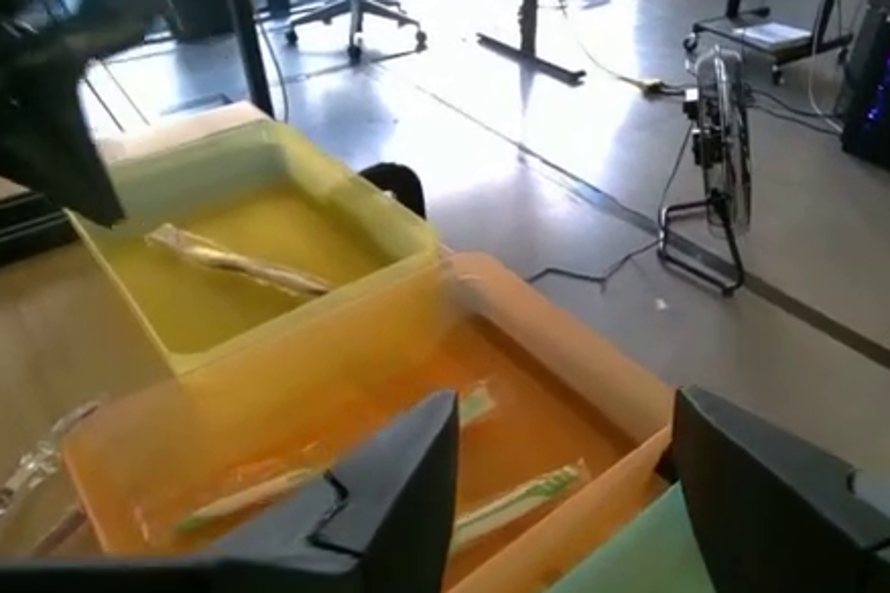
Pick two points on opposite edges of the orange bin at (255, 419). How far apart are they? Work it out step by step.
Physical size ≈ 27.2 cm
Edges: (77, 488), (608, 343)
Size in the image = √((608 - 77)² + (488 - 343)²) = 550 px
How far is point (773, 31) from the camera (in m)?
3.265
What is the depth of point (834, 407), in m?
1.564
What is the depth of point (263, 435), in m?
0.386
